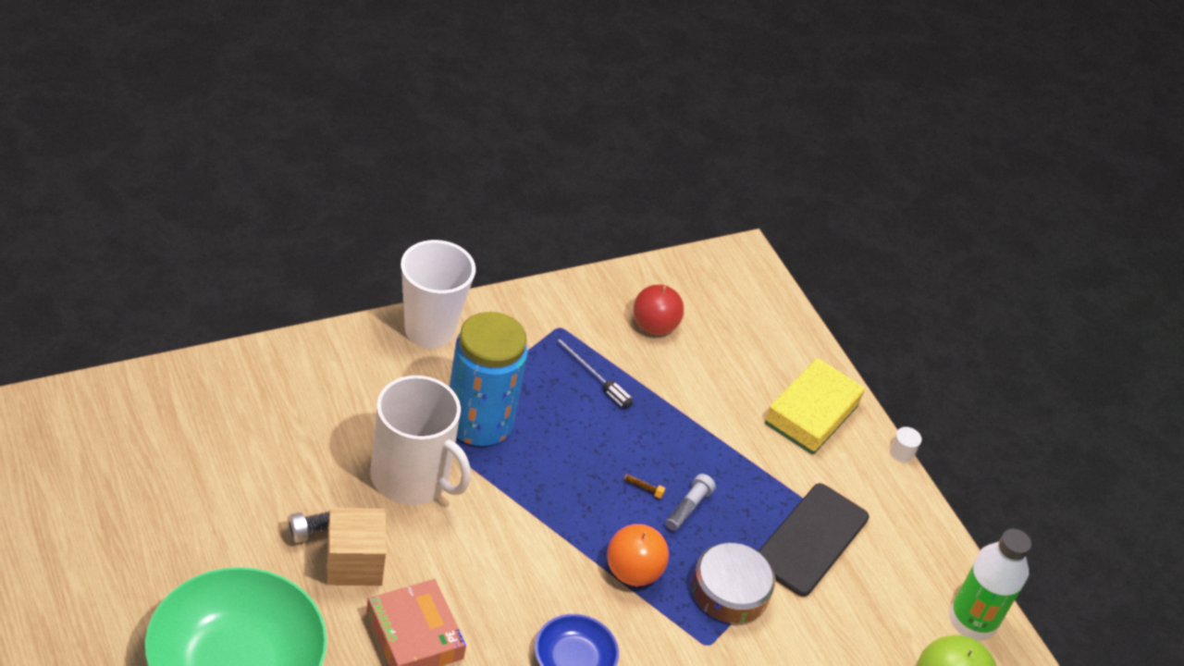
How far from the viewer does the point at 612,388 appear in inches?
79.87

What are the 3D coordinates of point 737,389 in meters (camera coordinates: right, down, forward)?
(0.171, 0.067, 2.079)

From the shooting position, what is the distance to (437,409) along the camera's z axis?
1892mm

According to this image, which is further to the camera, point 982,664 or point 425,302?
point 425,302

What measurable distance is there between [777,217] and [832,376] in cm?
148.4

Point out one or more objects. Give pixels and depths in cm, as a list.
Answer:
- screwdriver (608,385): 203.2 cm

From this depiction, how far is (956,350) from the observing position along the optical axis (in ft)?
10.98

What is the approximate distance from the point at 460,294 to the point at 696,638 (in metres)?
0.47

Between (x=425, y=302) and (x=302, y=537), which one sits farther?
(x=425, y=302)

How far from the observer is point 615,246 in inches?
133.67

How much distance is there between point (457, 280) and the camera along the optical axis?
2.04m

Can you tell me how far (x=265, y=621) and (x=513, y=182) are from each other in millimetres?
1823

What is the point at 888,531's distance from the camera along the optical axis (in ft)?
6.46

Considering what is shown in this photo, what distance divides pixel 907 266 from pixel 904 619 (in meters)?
1.68

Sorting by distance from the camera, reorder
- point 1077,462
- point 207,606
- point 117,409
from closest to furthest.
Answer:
point 207,606 < point 117,409 < point 1077,462

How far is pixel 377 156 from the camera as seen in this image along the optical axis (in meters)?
3.46

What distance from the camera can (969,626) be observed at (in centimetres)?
187.2

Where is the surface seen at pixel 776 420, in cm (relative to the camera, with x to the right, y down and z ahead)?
(21.2, 10.1, 203.1)
